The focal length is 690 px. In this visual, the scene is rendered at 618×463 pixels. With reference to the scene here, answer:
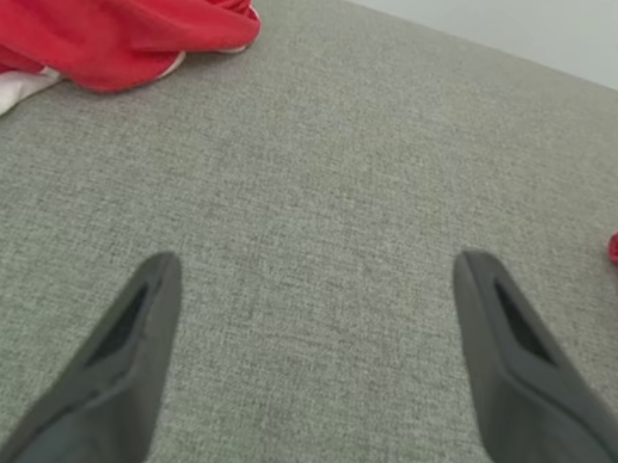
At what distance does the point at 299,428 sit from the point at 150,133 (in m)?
0.119

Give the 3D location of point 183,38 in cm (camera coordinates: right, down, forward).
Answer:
(-4.8, -7.4, 26.1)

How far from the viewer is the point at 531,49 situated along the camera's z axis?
0.621 metres

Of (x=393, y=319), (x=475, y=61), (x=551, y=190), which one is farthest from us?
(x=475, y=61)

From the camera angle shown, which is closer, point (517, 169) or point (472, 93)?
point (517, 169)

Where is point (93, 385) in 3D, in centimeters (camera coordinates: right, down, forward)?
(-2.5, 1.8, 8.0)

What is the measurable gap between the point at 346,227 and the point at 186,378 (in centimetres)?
8.0

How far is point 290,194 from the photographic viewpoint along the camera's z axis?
238mm

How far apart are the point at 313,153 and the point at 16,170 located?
0.104m

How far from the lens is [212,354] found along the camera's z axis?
0.613 feet

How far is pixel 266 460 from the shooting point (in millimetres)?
171

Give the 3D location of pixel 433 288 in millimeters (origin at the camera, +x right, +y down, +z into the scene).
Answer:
(40, 18, 225)

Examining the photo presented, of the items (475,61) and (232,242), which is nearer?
(232,242)

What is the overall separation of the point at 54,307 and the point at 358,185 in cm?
11.7

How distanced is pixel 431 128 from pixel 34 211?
0.564 ft

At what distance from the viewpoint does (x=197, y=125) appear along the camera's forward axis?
25.3cm

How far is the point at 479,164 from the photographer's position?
28.8cm

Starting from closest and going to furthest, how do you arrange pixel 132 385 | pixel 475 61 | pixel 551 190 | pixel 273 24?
pixel 132 385 → pixel 551 190 → pixel 273 24 → pixel 475 61

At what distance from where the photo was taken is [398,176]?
0.265 m

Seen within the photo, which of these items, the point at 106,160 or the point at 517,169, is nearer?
the point at 106,160

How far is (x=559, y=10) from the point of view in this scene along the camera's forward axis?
59.9 centimetres

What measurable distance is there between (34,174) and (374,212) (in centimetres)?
11.3

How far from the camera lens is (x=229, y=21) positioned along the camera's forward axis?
0.290 meters
